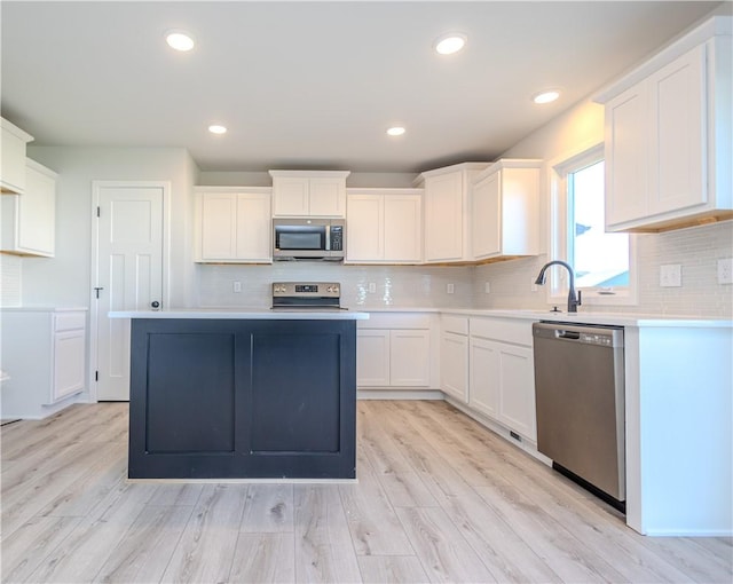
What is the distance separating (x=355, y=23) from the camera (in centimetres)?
220

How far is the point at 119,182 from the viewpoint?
405 centimetres

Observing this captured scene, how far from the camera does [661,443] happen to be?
177 cm

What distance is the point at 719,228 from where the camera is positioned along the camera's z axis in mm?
2000

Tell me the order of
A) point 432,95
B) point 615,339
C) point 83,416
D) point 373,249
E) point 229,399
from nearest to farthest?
point 615,339 → point 229,399 → point 432,95 → point 83,416 → point 373,249

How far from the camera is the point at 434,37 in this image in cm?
232

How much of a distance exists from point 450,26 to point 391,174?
2746 millimetres

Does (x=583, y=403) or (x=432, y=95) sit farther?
(x=432, y=95)

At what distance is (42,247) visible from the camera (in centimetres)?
384

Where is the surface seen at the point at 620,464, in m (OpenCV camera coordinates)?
(1.09, 0.74, 1.86)

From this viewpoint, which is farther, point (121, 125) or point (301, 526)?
point (121, 125)

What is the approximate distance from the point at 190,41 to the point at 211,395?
191cm

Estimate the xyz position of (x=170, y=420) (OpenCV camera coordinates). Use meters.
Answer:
(-1.02, 0.67, 2.24)

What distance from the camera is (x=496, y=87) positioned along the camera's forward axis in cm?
288

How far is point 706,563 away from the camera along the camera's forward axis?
1.56 meters

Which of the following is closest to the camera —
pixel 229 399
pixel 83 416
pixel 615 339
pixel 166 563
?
pixel 166 563

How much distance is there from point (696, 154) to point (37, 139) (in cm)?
483

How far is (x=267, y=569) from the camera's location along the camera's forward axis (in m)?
1.51

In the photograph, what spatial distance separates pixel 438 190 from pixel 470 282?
115cm

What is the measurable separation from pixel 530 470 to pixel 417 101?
2.53 meters

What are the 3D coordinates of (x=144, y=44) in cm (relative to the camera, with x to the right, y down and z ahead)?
(-122, -137, 238)

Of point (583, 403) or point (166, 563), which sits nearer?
point (166, 563)

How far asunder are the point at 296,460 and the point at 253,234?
2.81 meters
